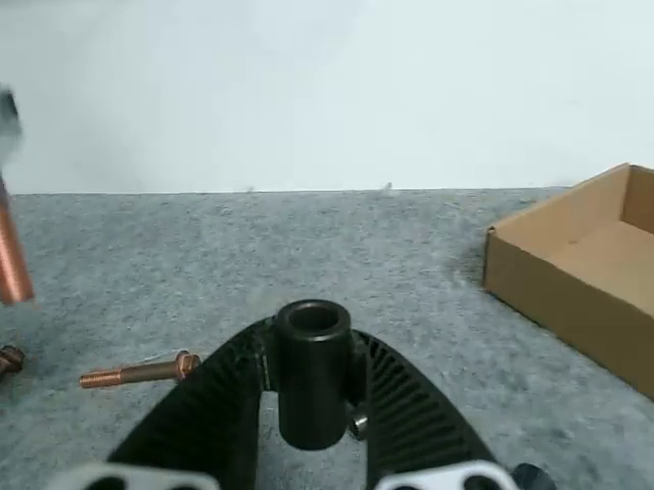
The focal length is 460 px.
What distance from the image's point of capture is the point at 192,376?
99 millimetres

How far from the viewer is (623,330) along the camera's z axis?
24.0 centimetres

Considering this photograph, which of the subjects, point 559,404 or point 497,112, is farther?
point 497,112

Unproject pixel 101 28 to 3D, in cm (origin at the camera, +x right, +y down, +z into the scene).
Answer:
(-22.6, -20.8, 44.0)

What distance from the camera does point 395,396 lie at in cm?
9.8

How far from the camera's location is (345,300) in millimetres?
331

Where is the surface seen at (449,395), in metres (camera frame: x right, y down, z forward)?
(0.060, 0.082, 0.253)

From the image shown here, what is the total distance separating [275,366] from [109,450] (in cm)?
18.6

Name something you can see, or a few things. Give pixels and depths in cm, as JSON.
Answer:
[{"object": "black sleeve", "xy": [309, 392], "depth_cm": 11.5}]

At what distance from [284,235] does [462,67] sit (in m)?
0.21

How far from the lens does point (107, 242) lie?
0.44 m

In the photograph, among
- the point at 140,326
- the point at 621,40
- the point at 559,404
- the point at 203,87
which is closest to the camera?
the point at 559,404

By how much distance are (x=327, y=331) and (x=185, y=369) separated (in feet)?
0.63

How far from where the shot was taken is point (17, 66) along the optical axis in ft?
1.56

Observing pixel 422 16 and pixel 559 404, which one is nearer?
pixel 559 404

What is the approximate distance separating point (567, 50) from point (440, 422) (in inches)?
15.32

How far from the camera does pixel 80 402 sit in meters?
0.28

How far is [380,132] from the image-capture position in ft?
1.46
